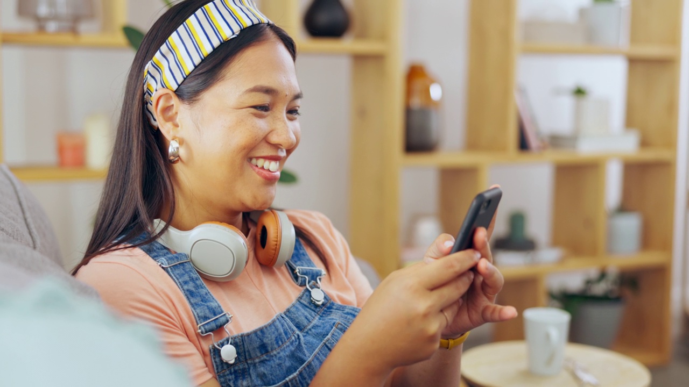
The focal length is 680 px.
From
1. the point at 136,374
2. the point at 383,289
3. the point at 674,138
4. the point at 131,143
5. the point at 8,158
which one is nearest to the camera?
the point at 136,374

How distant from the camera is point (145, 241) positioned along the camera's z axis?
3.31 ft

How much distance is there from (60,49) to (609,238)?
2.39 meters

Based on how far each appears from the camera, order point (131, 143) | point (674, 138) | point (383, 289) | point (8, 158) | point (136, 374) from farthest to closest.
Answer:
point (674, 138) > point (8, 158) > point (131, 143) > point (383, 289) > point (136, 374)

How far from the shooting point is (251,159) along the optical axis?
107 centimetres

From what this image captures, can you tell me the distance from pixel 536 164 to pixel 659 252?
0.68m

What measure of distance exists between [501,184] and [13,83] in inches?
84.1

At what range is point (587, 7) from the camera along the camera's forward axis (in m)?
2.88

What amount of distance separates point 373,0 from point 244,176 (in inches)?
65.5

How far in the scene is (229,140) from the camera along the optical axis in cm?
103

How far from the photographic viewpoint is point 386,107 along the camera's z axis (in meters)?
2.51

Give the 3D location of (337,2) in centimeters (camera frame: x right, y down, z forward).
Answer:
(-3, -69, 246)

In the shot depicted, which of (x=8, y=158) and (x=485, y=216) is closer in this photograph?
(x=485, y=216)

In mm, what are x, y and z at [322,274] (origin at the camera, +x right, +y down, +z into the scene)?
(-39, 146, 1224)

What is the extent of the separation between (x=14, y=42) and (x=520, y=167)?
2.24m

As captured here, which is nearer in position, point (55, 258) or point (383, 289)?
point (383, 289)

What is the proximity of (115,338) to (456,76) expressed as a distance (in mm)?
2809

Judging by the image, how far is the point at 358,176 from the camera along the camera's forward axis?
271 cm

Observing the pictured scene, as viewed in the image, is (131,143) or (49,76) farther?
(49,76)

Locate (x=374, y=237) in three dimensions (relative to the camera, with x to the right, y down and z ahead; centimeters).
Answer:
(12, 17, 264)

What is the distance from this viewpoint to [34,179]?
2102 mm

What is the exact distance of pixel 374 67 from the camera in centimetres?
257

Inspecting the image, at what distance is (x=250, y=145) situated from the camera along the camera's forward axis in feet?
3.43
